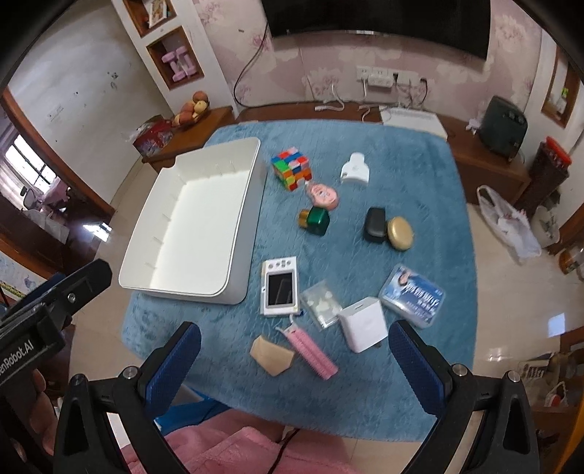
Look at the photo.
point 293,326 distance from viewpoint: 304 mm.
point 268,67 depth value: 911 mm.
point 268,67 / point 357,227 distance: 1176 mm.
nearer item, point 474,196 vs point 320,139: Point 320,139.
point 287,249–point 474,196 distance: 1224 mm.
more remote of point 171,393 and point 357,227: Point 357,227.
3D dist point 171,393 to point 293,326: 243 mm.
range to point 287,249: 377 mm.
